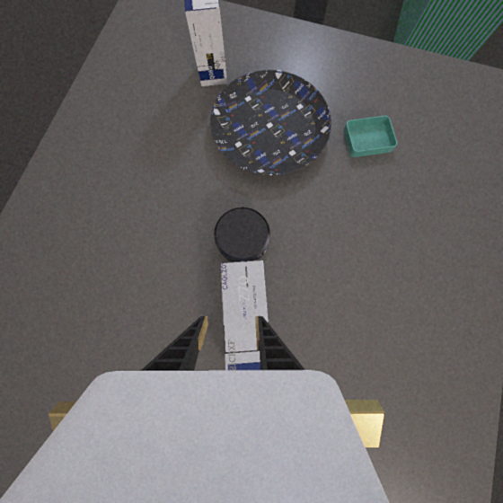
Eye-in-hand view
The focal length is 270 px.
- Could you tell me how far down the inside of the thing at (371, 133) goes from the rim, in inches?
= 0.6
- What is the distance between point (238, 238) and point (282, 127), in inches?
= 8.9
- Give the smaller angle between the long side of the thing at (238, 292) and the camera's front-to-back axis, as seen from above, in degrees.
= 4
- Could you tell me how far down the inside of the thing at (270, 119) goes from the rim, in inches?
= 0.8
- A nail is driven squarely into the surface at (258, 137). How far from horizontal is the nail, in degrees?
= 90
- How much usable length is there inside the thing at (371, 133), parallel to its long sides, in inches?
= 2.9
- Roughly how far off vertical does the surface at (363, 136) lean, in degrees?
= 90
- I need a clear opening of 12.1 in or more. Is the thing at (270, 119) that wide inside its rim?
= No.
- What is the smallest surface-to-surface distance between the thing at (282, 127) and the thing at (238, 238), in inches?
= 2.5
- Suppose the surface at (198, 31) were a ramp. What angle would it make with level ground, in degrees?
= 90
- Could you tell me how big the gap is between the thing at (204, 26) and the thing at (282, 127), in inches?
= 0.8
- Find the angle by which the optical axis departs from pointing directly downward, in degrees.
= 13
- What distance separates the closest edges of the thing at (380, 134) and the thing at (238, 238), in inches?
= 7.7
